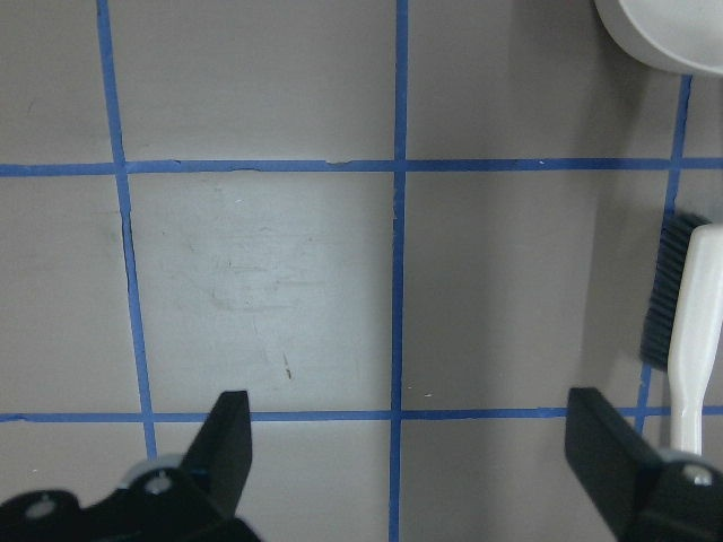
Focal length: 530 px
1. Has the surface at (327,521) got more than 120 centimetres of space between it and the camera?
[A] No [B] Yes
A
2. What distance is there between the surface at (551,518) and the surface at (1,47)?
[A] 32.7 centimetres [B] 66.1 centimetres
B
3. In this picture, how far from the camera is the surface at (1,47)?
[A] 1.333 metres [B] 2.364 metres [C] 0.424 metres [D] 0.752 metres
C
